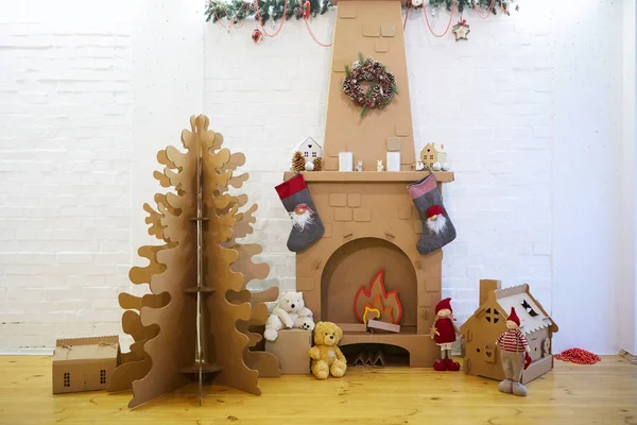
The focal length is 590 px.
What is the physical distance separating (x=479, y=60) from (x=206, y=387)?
2.68 metres

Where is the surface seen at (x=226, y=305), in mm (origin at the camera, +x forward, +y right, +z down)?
(3131, -485, 491)

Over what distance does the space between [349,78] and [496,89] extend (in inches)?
40.3

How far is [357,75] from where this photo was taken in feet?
12.0

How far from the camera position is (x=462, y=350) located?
152 inches

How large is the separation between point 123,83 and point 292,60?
1.14 meters

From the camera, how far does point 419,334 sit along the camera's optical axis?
364 cm

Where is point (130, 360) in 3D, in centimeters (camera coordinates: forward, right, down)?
(330, -105, 82)

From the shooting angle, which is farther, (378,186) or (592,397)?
(378,186)

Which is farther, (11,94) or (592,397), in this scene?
(11,94)

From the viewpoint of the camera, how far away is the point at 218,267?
3182mm

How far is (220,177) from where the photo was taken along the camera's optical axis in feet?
10.4

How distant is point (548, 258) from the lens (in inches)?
156

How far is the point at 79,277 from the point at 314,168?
69.4 inches

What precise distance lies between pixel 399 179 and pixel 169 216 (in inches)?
55.2

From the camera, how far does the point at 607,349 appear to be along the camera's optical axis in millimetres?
3945

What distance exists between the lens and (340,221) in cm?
368

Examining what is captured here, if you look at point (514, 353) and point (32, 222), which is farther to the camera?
point (32, 222)

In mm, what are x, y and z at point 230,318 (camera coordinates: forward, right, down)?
(3133, -463, 558)

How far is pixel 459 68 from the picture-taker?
395 centimetres

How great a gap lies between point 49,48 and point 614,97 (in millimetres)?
3783
